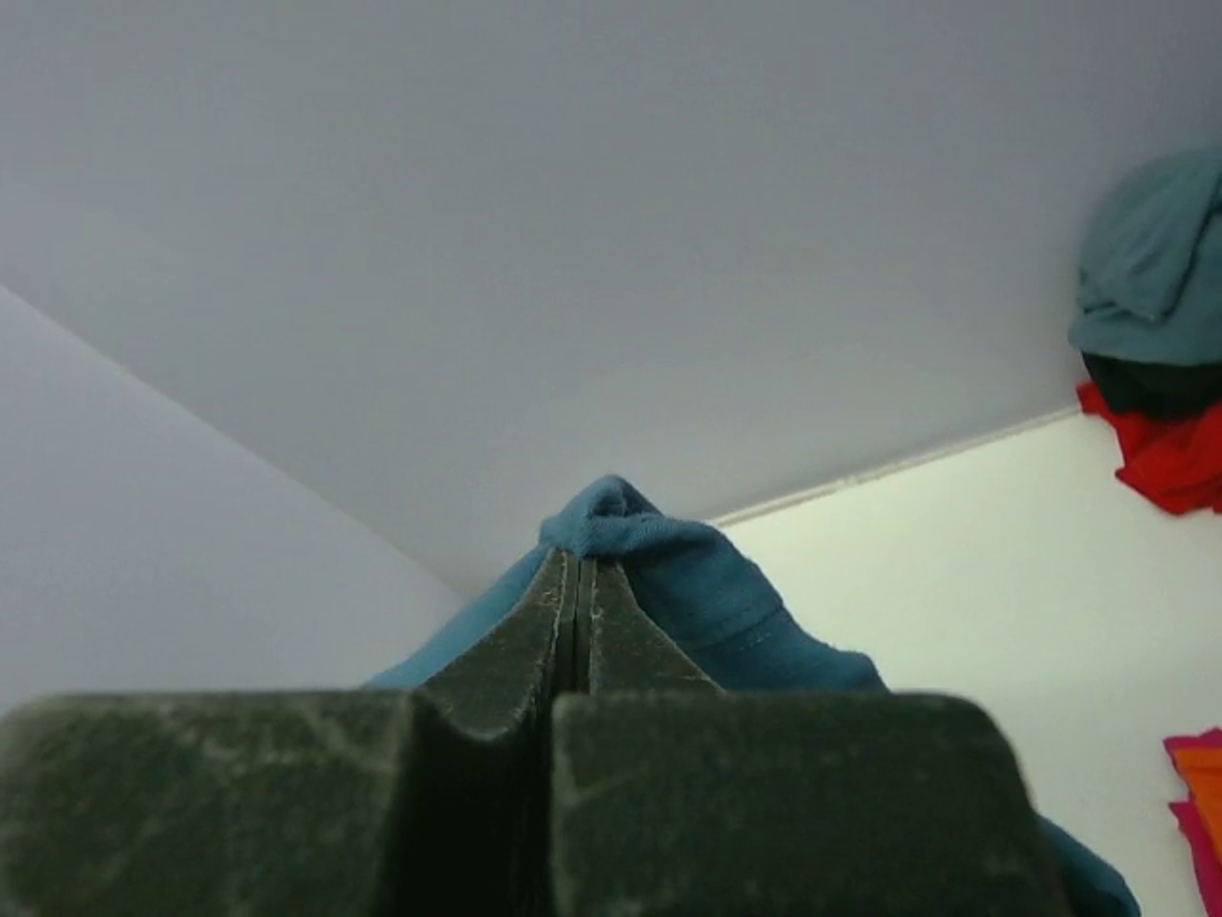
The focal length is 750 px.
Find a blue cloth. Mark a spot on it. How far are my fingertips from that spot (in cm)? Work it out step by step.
Where the fingertips would meet: at (585, 562), depth ≈ 14.9 cm
Blue cloth: at (1152, 249), depth ≈ 53.0 cm
Ahead = object depth - fingertip depth = 53.0 - 14.9 = 38.1 cm
Right of the fingertips ≈ 39.0 cm
Down from the fingertips ≈ -17.2 cm
Distance = sqrt(ahead^2 + right^2 + down^2) = sqrt(38.1^2 + 39.0^2 + (-17.2)^2) = 57.2 cm
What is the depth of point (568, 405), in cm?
83.4
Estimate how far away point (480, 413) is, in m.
0.868
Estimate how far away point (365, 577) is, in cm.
106.9
